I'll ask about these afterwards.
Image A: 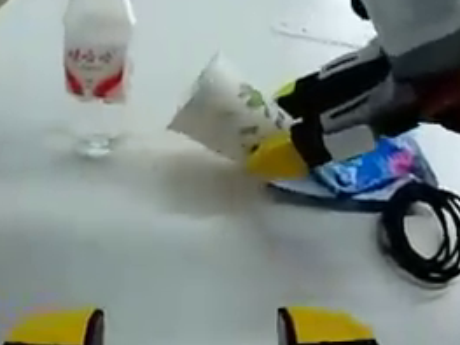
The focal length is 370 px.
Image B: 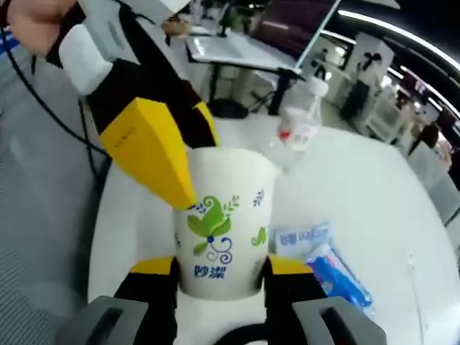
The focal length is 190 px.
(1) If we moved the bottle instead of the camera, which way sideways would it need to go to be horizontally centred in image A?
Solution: right
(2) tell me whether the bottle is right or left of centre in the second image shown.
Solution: right
